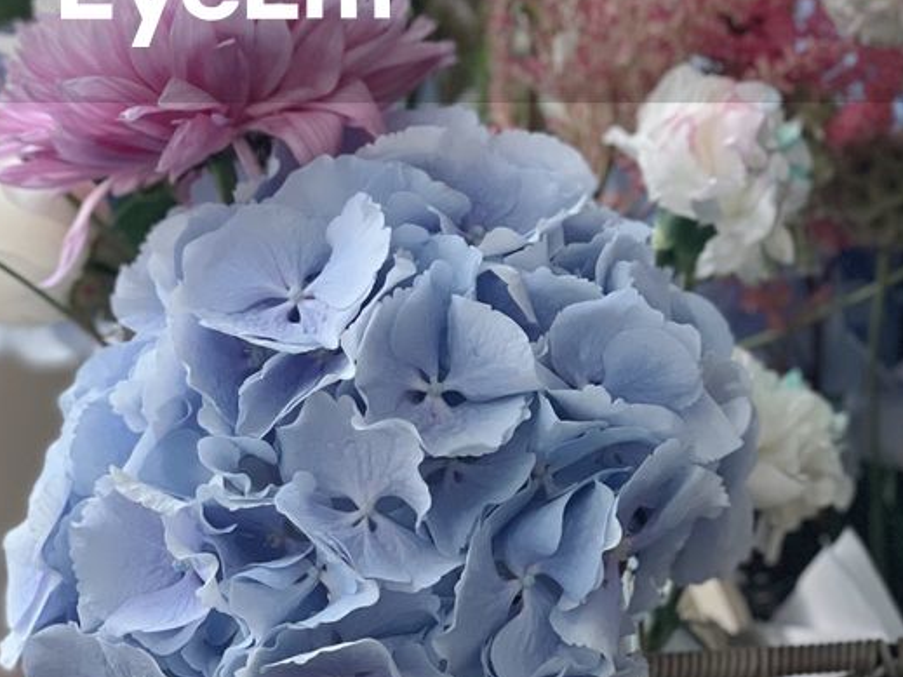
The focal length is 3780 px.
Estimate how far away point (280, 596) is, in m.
0.762
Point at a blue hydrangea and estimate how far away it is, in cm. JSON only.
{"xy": [380, 489], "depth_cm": 76.3}
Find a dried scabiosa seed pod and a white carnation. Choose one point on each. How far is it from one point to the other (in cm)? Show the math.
Dried scabiosa seed pod: pixel (888, 192), depth ≈ 87.5 cm
White carnation: pixel (794, 455), depth ≈ 84.8 cm
Difference across the image ≈ 6.3 cm
Depth difference = 87.5 - 84.8 = 2.7 cm
Straight-line distance = sqrt(difference across the image^2 + depth difference^2) = sqrt(6.3^2 + 2.7^2) = 6.9 cm
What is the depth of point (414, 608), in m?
0.767
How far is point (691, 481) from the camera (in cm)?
77.8
